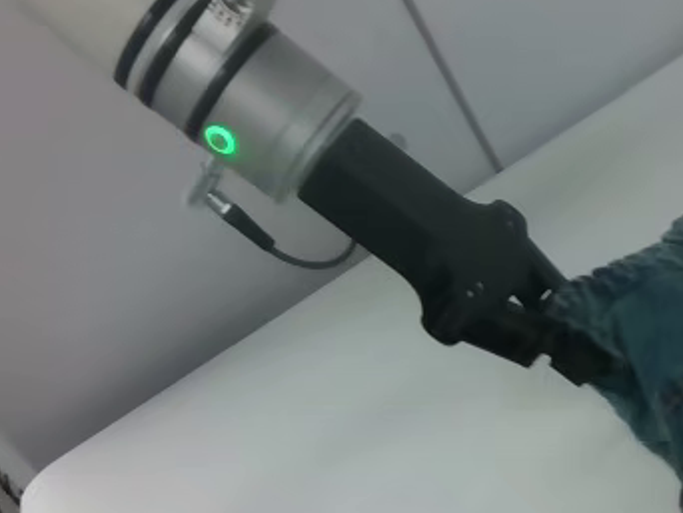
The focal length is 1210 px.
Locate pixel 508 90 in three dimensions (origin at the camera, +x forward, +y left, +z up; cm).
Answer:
(86.0, -11.9, 11.8)

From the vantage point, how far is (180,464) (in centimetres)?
73.6

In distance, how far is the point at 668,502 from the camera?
46.5 centimetres

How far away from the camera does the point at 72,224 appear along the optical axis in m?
0.81

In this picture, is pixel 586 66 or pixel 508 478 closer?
pixel 508 478

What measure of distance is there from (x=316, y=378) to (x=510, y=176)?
22.0 cm

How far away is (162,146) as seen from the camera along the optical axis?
800 millimetres

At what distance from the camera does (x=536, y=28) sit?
85.1 cm

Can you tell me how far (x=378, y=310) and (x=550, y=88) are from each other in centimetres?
22.2

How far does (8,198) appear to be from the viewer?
78.7 cm

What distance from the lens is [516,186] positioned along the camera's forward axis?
32.75 inches

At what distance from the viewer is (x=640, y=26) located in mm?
874

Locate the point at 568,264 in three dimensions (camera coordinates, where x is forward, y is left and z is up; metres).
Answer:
(0.688, -0.130, -0.004)

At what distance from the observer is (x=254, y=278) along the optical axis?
0.85 m

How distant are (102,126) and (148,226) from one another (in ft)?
0.24

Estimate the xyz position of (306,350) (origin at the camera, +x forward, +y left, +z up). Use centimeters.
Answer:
(78.5, 2.3, -6.1)

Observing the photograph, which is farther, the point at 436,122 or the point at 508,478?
the point at 436,122

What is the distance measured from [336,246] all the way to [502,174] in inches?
5.11

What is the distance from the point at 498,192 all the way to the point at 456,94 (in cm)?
7.5

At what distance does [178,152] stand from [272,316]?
0.14 meters
